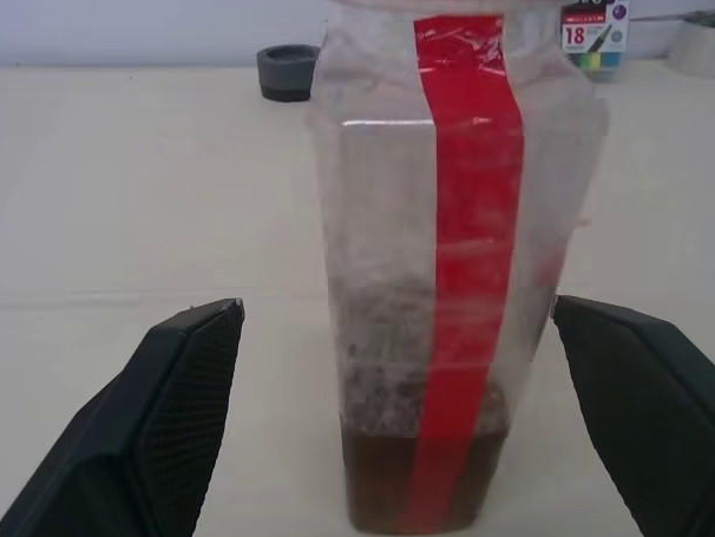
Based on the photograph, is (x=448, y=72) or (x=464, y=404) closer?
(x=448, y=72)

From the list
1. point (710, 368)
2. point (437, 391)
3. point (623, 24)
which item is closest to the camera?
point (710, 368)

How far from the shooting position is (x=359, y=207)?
0.265 feet

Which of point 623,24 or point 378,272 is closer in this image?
point 378,272

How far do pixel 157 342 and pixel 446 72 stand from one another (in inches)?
2.41

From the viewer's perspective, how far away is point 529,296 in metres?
0.10

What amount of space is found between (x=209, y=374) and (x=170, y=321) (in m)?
0.01

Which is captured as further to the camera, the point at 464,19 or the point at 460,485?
the point at 460,485

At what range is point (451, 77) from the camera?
7.1 cm

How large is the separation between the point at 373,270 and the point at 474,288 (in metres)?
0.02

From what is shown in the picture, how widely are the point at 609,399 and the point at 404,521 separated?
0.08 meters

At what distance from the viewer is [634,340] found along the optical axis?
73 mm

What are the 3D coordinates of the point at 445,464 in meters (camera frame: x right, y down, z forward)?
(0.022, 0.049, 0.116)

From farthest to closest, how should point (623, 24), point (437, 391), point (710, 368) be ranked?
1. point (623, 24)
2. point (437, 391)
3. point (710, 368)

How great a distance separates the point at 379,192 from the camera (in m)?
0.08

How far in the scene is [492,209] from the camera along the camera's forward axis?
0.08 m

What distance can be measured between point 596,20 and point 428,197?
0.50 m

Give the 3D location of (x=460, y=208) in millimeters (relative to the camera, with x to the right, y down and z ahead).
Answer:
(17, -10, 78)

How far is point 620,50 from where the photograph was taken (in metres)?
0.46

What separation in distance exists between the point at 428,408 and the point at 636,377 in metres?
0.04

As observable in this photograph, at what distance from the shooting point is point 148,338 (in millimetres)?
75

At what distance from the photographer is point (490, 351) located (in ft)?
0.31

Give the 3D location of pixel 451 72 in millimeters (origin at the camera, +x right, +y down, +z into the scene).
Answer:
(14, -30, 71)
